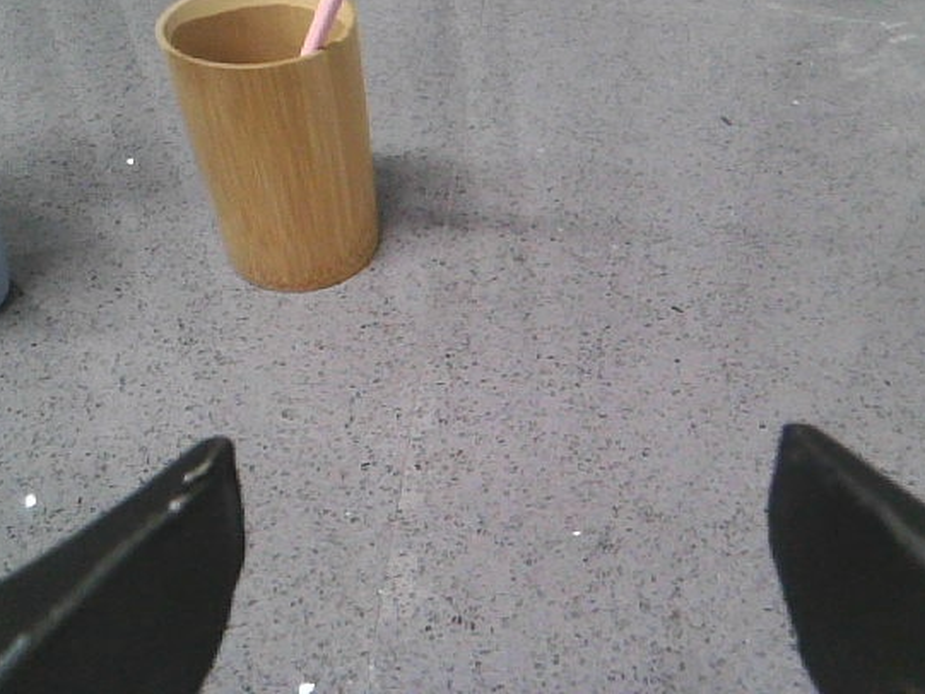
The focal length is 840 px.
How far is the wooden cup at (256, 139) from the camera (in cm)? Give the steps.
Physical span ≈ 7.7 cm
Opposite edges: (196, 159), (364, 105)
Span in pixels = √((364 − 196)² + (159 − 105)²) = 176 px
Depth = focal length × physical span ÷ span in pixels = 840 × 7.7 ÷ 176 = 36.8 cm
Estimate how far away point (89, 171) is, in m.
0.489
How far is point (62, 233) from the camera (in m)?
0.451
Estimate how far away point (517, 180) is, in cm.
49.1
